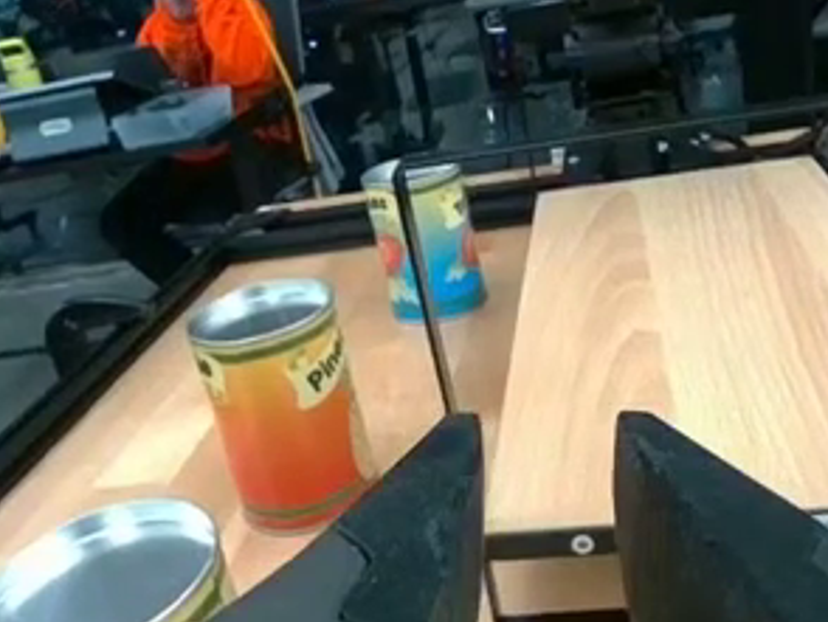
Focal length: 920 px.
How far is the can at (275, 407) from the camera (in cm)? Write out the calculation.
Physical size ≈ 6.0 cm
Edge pixels: (218, 421), (352, 389)
Size in pixels = √((352 - 218)² + (421 - 389)²) = 138 px
Depth = focal length × physical size / size in pixels = 920 × 6.0 / 138 = 40.0 cm
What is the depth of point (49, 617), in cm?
24.8
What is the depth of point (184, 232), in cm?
283.2
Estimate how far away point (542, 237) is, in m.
0.587
